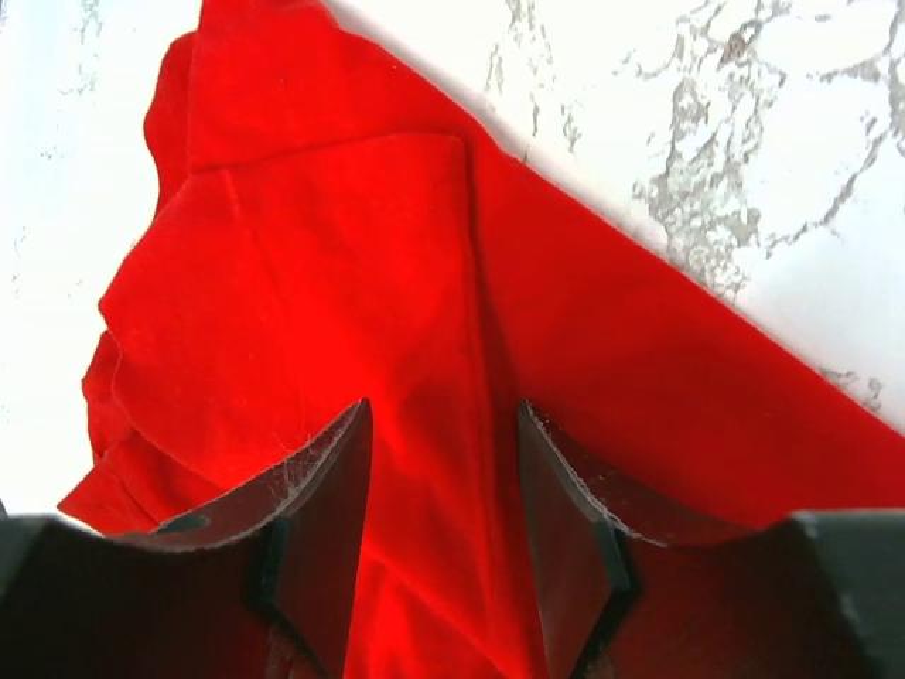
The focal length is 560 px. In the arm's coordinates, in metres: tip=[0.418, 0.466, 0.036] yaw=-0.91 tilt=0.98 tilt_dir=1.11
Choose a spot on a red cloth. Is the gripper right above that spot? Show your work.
Red cloth: pixel (344, 248)
Spot straight below the gripper: (447, 417)
Offset right in the image ≈ -0.035 m
Offset up in the image ≈ 0.049 m
Image right, in the arm's axes = (cos(yaw), sin(yaw)) = (cos(-0.91), sin(-0.91)) = (0.614, -0.790)
Image up, in the arm's axes = (-sin(yaw), cos(yaw)) = (0.790, 0.614)
Move = offset right × image right + offset up × image up = -0.035 × (0.614, -0.790) + 0.049 × (0.790, 0.614) = (0.017, 0.058) m
Goal = tip + move = (0.418, 0.466) + (0.017, 0.058) = (0.435, 0.524) m
Distance to move = √(0.017² + 0.058²) = 0.060 m
Lined up (within 0.02 m)? 0.060 ≥ 0.02, so no
